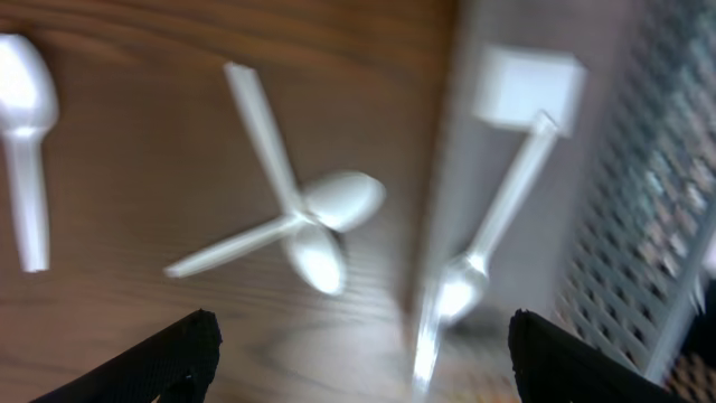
Measured against the claw, the spoon at pixel 28,100 lies left.
Compared with the jaws, the white handle at pixel 24,156 is off to the left.
In camera coordinates, the spoon at pixel 28,100 has a depth of 23.3 centimeters.
Projected onto the approach axis, the distance from the fingertips to the white handle at pixel 24,156 comes to 17.0 centimeters.
